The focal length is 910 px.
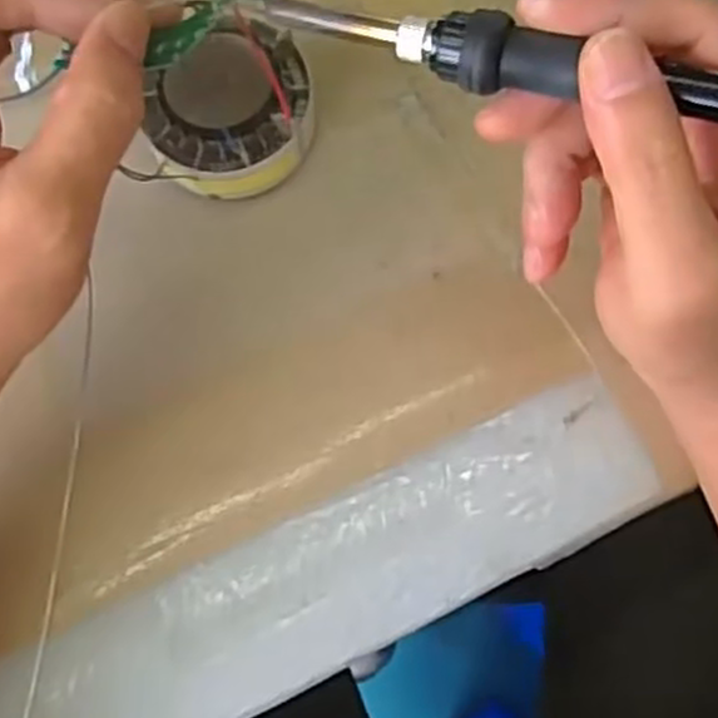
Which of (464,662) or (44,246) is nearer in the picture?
(44,246)

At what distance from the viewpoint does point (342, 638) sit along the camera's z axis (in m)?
0.31

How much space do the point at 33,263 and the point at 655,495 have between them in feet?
0.72

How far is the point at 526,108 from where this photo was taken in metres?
0.25

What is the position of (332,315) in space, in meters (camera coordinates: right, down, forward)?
(-0.010, -0.018, 0.347)

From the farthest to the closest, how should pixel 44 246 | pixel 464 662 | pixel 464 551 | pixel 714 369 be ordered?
pixel 464 662 → pixel 464 551 → pixel 714 369 → pixel 44 246

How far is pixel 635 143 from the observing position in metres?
0.21

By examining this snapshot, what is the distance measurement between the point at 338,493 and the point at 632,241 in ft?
0.48

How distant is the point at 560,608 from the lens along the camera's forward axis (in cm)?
54.4

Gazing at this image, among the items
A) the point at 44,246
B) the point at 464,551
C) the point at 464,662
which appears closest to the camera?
the point at 44,246

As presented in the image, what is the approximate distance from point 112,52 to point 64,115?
2.3cm

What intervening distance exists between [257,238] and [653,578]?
0.29m

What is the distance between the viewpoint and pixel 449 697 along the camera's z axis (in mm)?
994

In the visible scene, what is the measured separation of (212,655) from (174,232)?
14.9cm

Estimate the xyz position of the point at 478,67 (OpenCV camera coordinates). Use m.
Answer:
(0.032, -0.078, 0.235)

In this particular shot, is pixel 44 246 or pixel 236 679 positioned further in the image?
pixel 236 679

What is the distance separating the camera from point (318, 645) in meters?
0.31

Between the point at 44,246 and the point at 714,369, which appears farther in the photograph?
the point at 714,369

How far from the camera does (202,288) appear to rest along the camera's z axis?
34.8 centimetres

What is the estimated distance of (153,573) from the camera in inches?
12.88

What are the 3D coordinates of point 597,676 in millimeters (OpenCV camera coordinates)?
(127, 165, 512)

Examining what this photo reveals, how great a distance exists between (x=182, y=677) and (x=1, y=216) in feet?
0.55

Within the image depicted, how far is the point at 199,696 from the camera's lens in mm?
315
